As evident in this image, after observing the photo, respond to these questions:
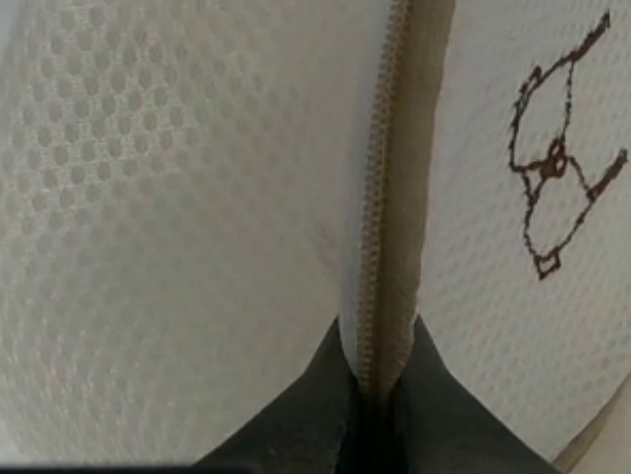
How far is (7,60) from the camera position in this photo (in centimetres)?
17.6

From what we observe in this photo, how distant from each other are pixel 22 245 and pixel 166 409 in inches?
1.84

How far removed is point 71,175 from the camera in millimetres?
177

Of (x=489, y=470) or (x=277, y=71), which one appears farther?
(x=277, y=71)

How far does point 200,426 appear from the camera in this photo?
0.187 meters

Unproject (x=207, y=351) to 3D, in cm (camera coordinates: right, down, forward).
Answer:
(-2.4, 2.5, 18.6)

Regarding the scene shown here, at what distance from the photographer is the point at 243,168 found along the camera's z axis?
0.601ft

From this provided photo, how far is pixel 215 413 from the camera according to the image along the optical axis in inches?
7.37

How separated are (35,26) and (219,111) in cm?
4.2

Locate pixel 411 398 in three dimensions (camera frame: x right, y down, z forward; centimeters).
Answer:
(1.2, 2.0, 10.1)

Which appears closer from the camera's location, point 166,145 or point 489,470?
point 489,470

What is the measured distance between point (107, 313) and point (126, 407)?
0.069 ft

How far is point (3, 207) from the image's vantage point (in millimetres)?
177

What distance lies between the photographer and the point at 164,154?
0.180 meters

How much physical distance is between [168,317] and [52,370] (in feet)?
0.088

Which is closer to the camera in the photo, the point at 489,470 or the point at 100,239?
the point at 489,470

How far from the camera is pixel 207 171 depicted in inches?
7.16

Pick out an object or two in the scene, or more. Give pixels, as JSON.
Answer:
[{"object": "laundry bag", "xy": [553, 111]}]
